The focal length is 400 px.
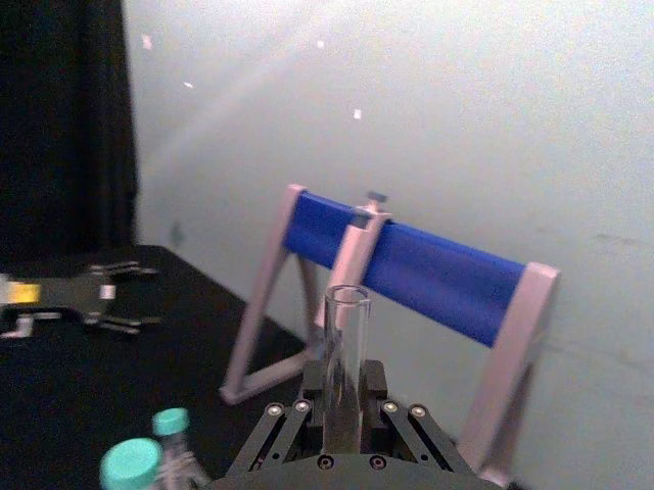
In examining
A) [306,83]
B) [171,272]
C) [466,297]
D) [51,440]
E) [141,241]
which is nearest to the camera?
[466,297]

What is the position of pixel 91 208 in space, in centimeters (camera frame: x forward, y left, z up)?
(100.0, 58.4, 9.2)

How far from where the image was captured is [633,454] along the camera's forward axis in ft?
1.205

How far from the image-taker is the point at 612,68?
1.086 ft

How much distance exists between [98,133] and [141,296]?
460 millimetres

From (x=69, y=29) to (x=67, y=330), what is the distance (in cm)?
67.2

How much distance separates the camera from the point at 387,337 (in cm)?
53.8

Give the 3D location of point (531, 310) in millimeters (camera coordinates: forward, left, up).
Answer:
(288, -149, -47)

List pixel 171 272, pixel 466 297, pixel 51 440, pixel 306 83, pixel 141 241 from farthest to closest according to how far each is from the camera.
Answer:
pixel 141 241 → pixel 171 272 → pixel 306 83 → pixel 51 440 → pixel 466 297

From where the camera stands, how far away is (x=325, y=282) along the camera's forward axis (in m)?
0.598

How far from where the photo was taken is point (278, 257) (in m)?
0.468

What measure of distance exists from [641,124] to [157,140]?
87.4 cm

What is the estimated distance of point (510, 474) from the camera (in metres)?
0.449

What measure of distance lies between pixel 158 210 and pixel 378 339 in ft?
2.170

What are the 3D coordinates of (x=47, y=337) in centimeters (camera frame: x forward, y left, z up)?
(58.0, 40.3, -13.4)

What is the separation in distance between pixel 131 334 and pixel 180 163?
0.517 m

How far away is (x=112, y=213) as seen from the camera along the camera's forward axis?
1.009 metres

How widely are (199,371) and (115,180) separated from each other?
2.112 feet

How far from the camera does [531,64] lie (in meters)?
0.371

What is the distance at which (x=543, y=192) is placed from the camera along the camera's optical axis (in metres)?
0.382

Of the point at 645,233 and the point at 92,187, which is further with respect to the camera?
the point at 92,187

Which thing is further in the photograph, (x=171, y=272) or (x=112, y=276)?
(x=171, y=272)

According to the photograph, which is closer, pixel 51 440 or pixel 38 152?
pixel 51 440
